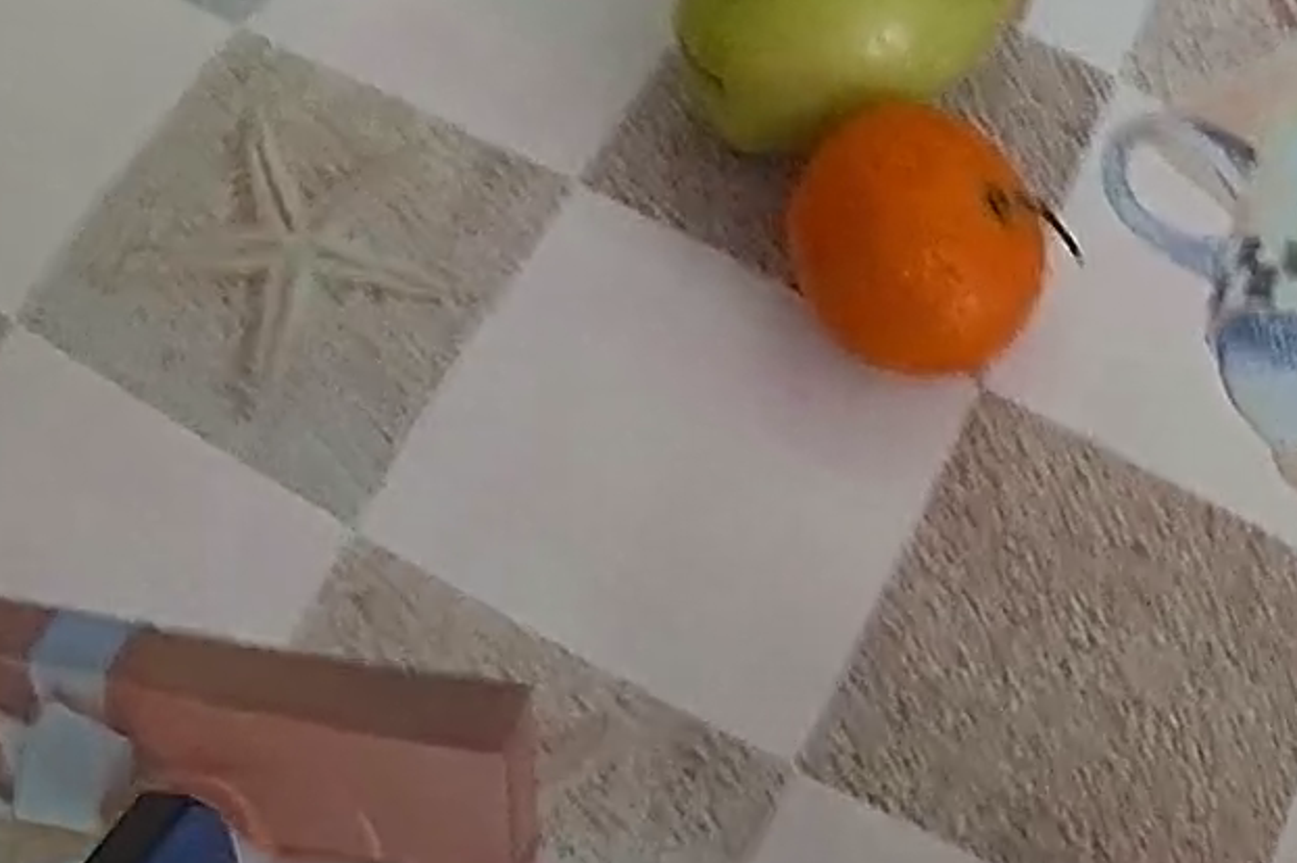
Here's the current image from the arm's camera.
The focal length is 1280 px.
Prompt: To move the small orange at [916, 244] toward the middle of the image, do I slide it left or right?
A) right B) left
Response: B) left

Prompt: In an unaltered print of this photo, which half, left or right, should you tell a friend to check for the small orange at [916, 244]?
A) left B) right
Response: B) right

